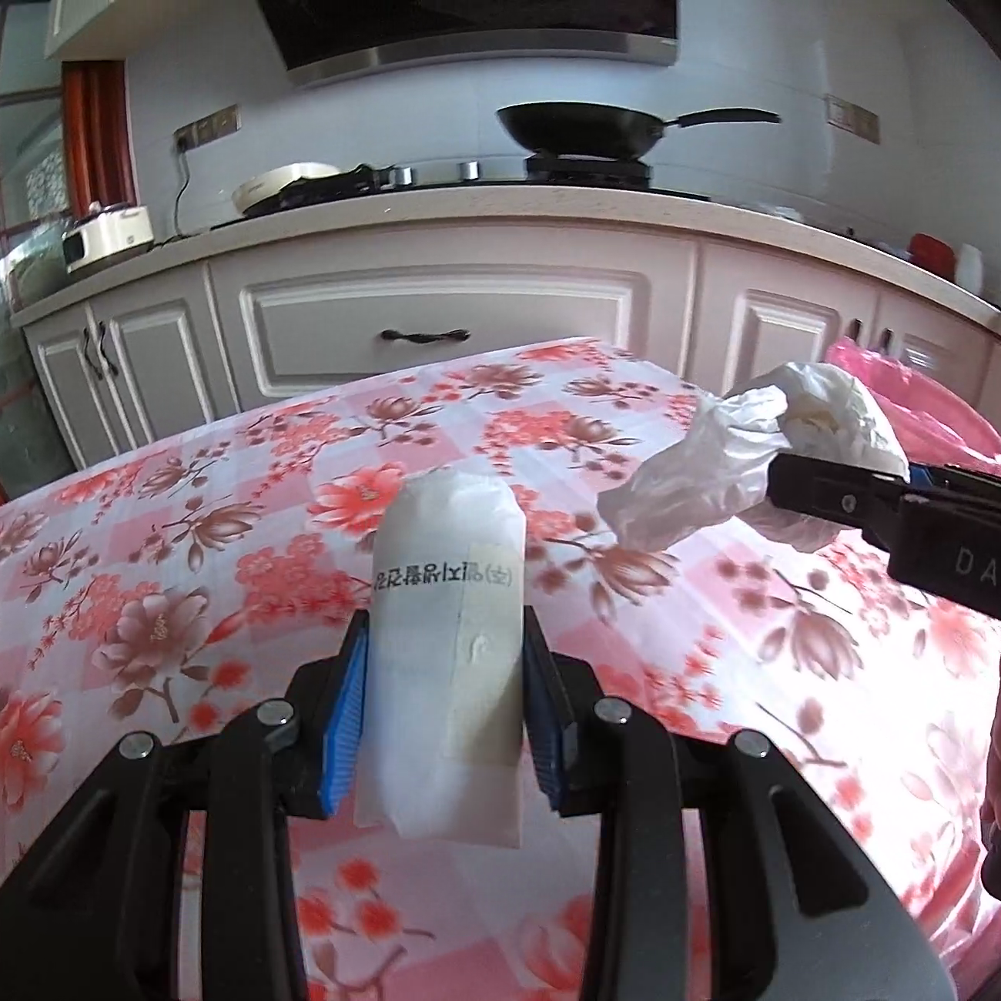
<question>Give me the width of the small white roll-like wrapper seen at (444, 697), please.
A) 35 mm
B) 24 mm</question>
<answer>A)</answer>
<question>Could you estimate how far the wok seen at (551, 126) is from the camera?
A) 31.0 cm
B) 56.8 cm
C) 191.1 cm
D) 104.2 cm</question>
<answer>B)</answer>
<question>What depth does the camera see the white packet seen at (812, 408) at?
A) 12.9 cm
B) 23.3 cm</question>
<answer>A)</answer>
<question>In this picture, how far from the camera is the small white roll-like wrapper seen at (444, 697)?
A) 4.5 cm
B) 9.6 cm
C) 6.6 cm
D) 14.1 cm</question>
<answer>B)</answer>
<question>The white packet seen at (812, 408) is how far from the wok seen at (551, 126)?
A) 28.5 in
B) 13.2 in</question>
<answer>A)</answer>
